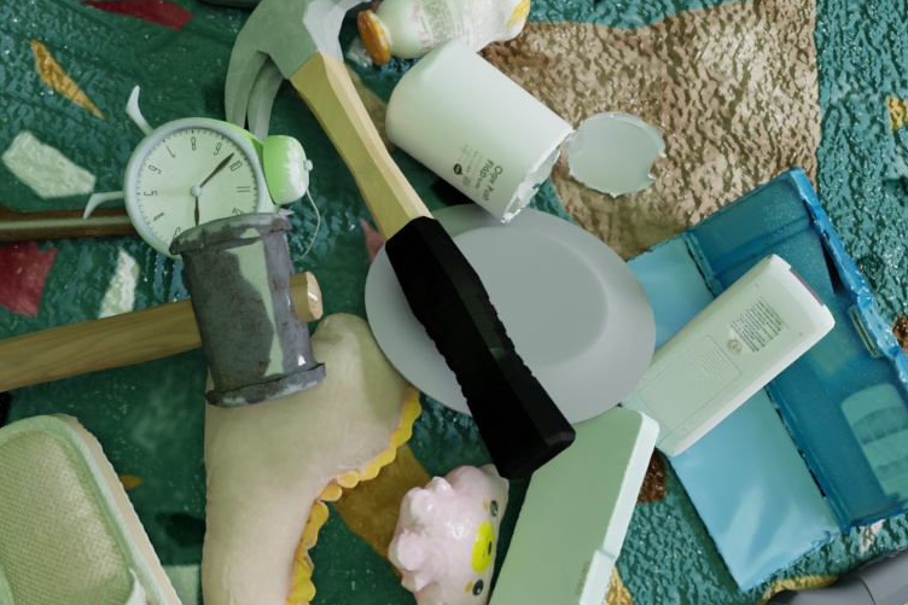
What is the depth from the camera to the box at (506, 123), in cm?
70.1
